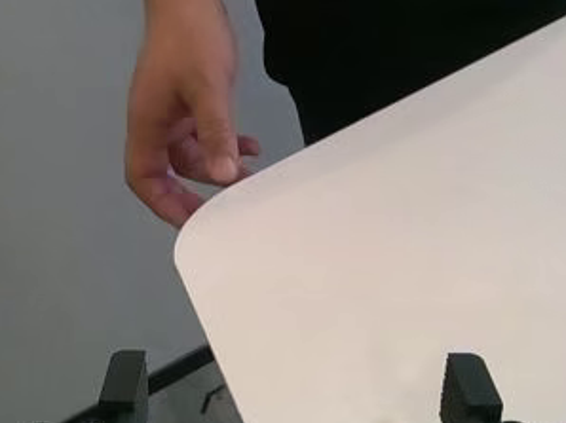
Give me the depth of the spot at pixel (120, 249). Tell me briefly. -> 5 feet or so.
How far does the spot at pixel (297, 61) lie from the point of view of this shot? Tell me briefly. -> Around 2 feet.
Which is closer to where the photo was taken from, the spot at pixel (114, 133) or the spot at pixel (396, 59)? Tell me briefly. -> Going with the spot at pixel (396, 59).
